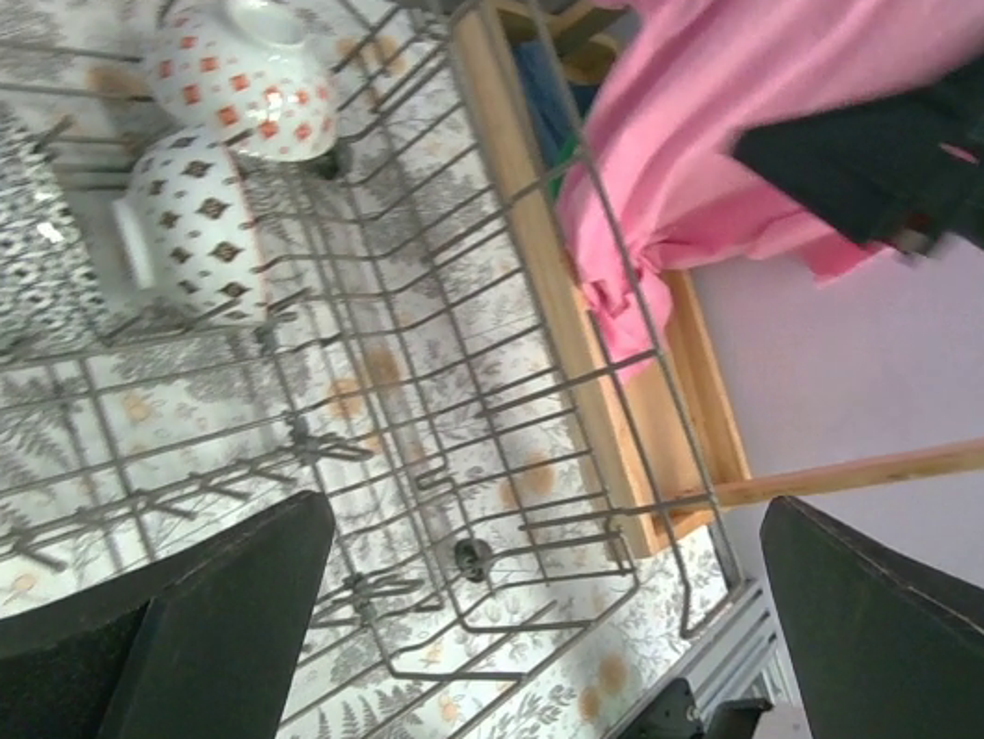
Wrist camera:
> What's the spacing between the jaw tips and the black-and-white bowl @ column 28, row 281? Tell me briefly.
The black-and-white bowl @ column 28, row 281 sits 10.4 inches from the gripper's fingertips.
